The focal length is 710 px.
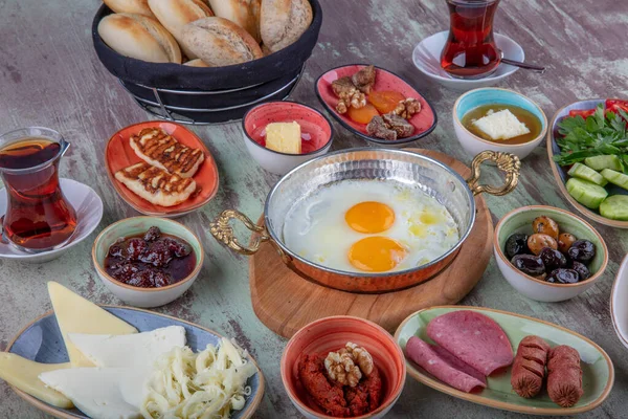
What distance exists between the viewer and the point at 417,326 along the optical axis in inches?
69.3

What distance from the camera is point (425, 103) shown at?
2.57 metres

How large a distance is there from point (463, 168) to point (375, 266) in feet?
1.93

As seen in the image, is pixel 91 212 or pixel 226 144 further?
pixel 226 144

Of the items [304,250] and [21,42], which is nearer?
[304,250]

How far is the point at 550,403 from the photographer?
1.61m

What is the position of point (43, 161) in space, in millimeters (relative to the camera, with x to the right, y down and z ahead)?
(-745, -131, 1945)

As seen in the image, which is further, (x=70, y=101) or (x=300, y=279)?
(x=70, y=101)

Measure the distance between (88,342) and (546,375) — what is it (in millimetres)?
1073

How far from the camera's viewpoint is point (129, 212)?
2.29 meters

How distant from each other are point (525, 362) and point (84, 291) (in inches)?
48.2

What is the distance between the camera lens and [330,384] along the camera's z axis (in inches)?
61.3

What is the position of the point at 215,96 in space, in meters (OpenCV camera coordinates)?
(-0.34, -0.39, 2.45)

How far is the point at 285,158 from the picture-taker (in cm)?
229

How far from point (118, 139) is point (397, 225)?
1.03 metres

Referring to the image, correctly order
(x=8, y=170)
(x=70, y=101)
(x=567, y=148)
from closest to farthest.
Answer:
1. (x=8, y=170)
2. (x=567, y=148)
3. (x=70, y=101)

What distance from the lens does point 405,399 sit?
1.72 m

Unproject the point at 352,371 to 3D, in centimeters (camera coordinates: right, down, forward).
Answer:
(8, 36, 156)

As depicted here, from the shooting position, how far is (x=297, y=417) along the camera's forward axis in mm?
1695

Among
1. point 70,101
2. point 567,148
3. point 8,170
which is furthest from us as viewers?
point 70,101

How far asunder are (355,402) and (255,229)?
61 centimetres

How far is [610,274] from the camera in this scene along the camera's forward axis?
80.2 inches

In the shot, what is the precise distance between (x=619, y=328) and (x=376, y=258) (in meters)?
0.64
